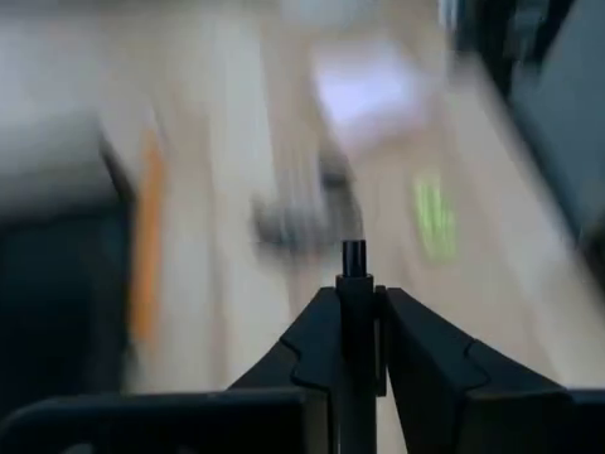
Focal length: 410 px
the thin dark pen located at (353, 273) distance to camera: 4.0 inches.
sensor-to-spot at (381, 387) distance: 3.8 inches.
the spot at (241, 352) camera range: 9.2 inches.
